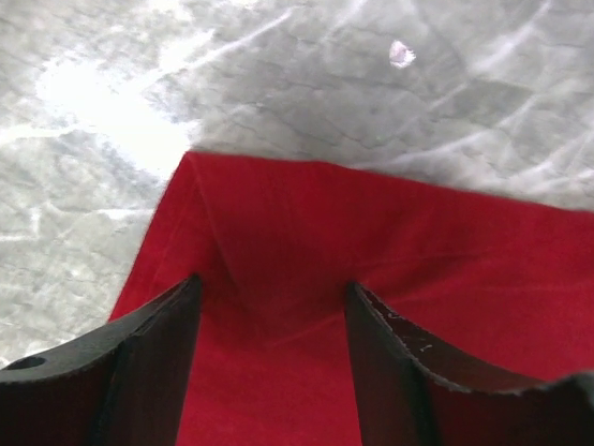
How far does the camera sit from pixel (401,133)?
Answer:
roughly 13.2cm
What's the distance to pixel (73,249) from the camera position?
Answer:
roughly 14.6cm
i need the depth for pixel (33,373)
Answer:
roughly 6.4cm
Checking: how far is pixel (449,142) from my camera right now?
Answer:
roughly 13.3cm
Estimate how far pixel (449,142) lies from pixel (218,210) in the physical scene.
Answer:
roughly 7.7cm
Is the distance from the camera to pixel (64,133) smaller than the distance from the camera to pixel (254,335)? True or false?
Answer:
true
